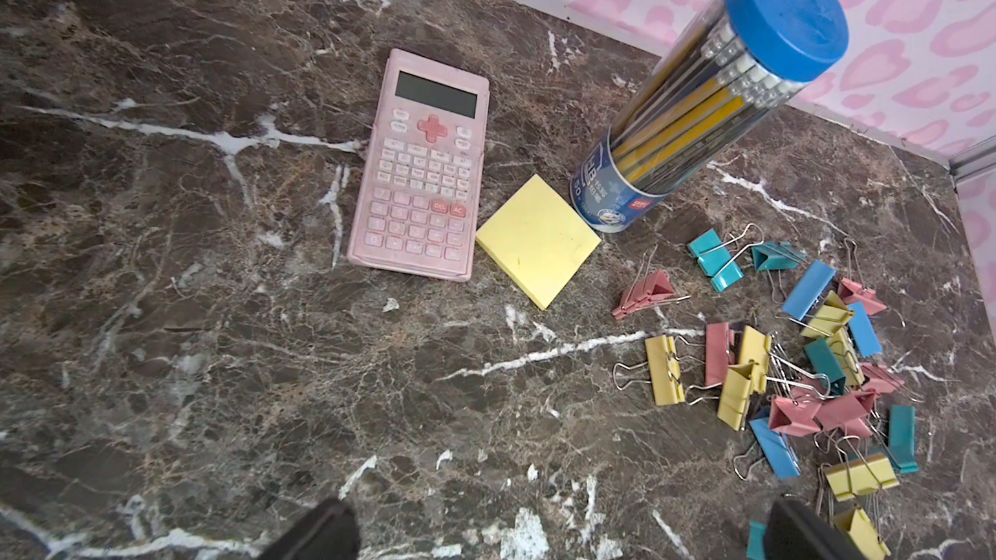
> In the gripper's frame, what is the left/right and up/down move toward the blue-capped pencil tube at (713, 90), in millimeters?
82 millimeters right / 66 millimeters up
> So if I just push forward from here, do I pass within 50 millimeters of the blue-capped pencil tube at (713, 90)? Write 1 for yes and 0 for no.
0
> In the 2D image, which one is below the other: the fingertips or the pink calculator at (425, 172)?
the fingertips
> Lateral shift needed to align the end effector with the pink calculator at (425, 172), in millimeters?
98 millimeters left
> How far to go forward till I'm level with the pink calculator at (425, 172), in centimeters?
25.2 centimeters
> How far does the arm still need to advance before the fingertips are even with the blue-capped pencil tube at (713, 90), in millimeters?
188 millimeters
